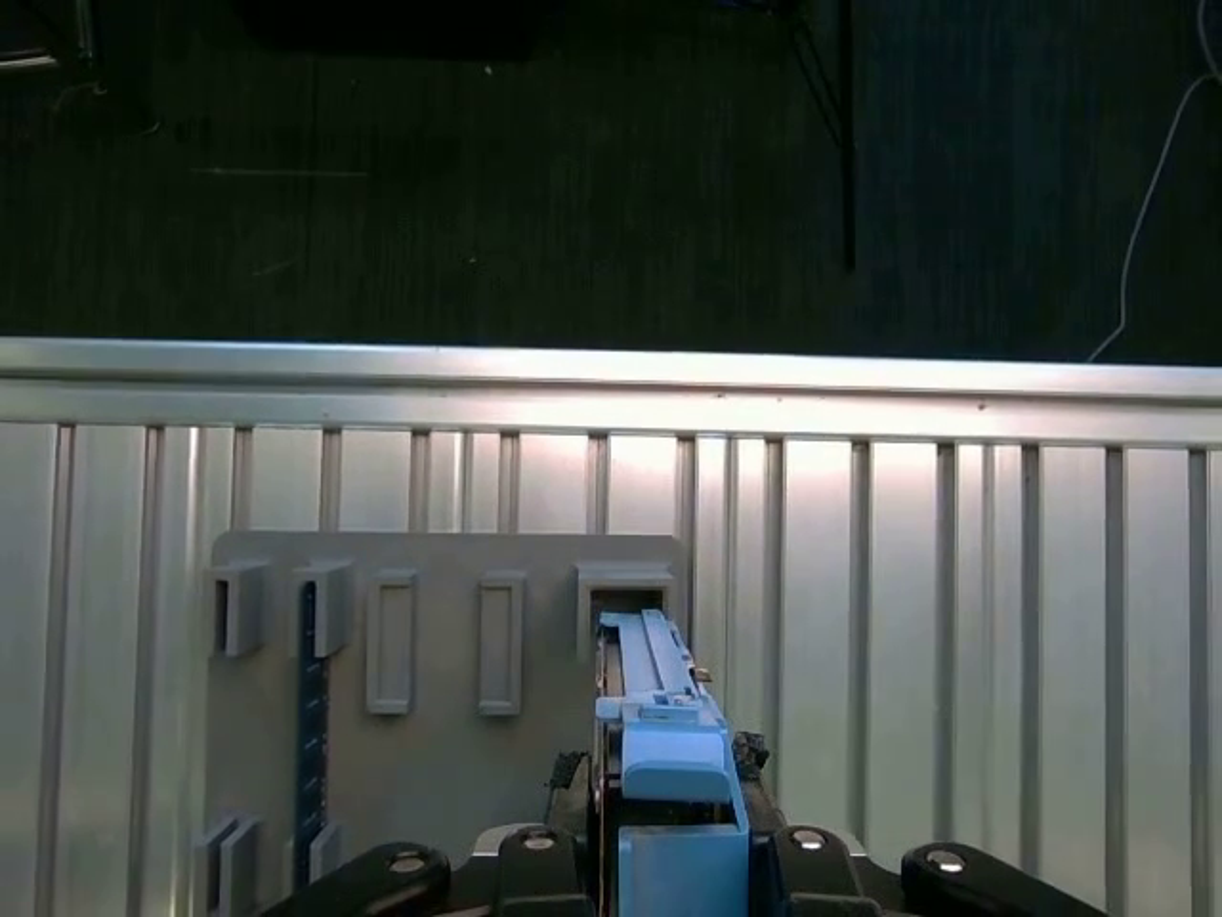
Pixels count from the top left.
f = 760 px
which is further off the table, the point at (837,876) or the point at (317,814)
The point at (837,876) is higher.
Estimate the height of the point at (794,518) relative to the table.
Its height is 0.0 inches.
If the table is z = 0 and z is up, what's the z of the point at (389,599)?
Its height is 0.6 inches.
